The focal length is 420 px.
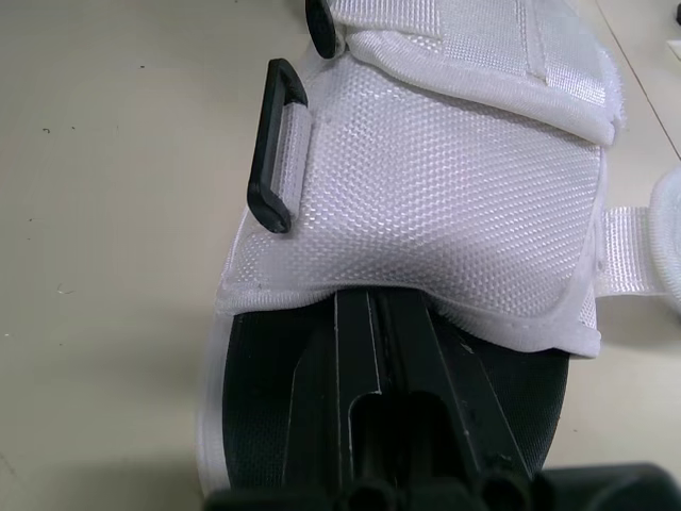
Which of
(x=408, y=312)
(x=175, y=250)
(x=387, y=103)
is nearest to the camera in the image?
(x=408, y=312)

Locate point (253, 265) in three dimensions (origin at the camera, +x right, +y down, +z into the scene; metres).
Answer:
(-0.019, 0.002, 0.091)

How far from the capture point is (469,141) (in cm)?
9.2

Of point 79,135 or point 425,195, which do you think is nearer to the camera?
point 425,195

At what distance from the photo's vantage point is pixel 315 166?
9.1 cm

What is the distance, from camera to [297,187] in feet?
0.288

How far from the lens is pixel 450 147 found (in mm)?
90

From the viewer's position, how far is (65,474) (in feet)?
0.335

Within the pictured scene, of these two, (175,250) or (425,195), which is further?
(175,250)

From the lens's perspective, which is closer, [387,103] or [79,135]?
[387,103]

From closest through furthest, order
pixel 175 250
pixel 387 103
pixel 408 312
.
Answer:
pixel 408 312, pixel 387 103, pixel 175 250

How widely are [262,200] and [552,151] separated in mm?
73

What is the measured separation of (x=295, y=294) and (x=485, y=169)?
0.162ft

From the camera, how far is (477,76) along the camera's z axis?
9.6 cm

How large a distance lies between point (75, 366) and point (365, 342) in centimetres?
9.1

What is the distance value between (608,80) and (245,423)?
0.132 metres

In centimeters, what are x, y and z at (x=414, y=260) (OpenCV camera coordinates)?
(1.4, 0.1, 7.8)

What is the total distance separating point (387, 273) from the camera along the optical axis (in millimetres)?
78

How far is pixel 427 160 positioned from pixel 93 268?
0.338 feet

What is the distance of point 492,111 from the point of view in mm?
97

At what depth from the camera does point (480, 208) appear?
85mm

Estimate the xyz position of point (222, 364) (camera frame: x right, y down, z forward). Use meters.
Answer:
(-0.029, 0.026, 0.102)

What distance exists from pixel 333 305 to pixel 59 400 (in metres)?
0.084
